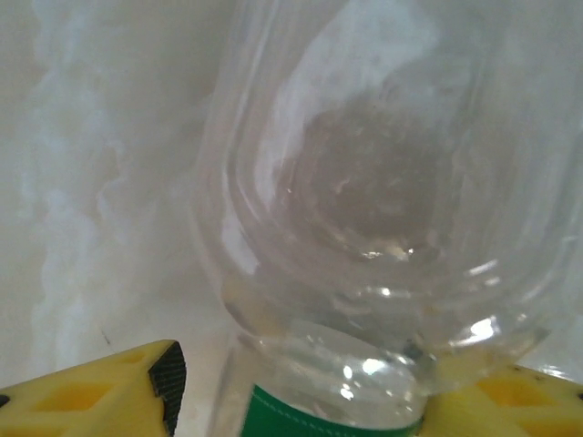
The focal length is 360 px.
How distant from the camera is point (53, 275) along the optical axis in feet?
0.38

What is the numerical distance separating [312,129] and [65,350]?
107mm

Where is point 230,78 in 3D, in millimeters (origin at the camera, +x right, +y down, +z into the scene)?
(-18, -43, 106)

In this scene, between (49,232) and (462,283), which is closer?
(462,283)

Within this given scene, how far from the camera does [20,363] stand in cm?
11.9

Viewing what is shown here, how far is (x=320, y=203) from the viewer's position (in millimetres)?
102

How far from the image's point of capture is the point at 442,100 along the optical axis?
0.10 metres

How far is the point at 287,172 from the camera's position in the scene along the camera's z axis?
10.3 cm

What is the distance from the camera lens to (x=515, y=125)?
93mm

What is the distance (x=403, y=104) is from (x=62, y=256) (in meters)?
0.12

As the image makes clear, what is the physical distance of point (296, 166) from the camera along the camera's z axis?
0.10m

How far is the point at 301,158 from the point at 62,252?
3.31 inches

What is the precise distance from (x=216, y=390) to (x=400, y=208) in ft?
0.25

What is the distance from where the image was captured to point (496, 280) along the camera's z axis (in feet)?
0.31

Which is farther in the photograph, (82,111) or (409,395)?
(82,111)

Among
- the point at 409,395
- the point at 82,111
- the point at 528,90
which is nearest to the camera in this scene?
the point at 409,395

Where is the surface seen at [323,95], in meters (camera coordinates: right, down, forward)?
(0.009, -0.036, 0.101)

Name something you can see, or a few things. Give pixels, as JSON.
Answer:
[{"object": "clear bottle", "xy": [364, 228]}]
